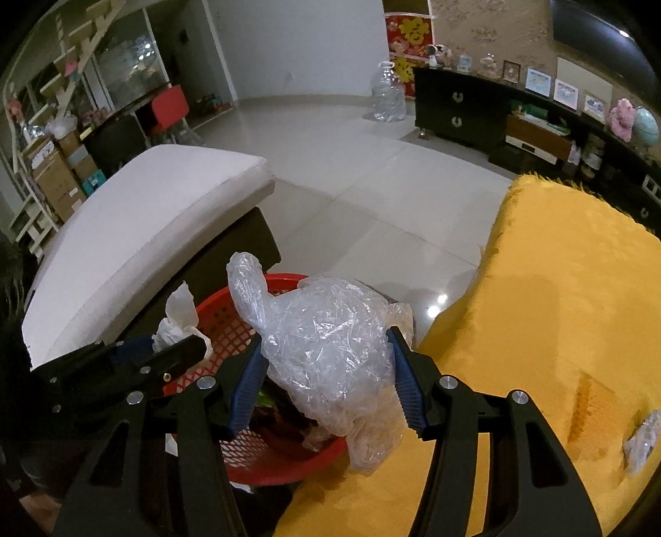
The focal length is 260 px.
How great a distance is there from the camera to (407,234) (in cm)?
83.0

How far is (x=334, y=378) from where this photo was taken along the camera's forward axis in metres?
0.087

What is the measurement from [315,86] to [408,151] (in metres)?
1.489

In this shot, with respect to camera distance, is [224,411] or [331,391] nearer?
[224,411]

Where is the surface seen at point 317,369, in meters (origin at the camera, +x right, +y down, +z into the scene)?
(-0.005, 0.037, 0.089)

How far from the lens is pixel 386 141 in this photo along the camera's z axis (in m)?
1.306

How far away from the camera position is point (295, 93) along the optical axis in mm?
2197

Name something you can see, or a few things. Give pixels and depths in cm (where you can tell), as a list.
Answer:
- counter [558,289]
- small wrapper [641,443]
- clear plastic bag [326,343]
- tissue [177,314]: 14.0 cm

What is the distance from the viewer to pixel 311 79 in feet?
6.409

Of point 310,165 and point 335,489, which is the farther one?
point 310,165

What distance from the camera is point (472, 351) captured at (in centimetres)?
19.1

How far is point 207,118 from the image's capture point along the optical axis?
286.6 cm

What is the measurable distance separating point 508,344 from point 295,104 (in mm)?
2667

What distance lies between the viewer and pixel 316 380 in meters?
0.088

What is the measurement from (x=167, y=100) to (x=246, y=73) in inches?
53.67

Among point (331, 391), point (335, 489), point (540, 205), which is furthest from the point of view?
point (540, 205)

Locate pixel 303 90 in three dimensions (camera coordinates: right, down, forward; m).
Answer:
(-0.273, -1.799, 2.121)

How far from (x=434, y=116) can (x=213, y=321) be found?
4.528ft
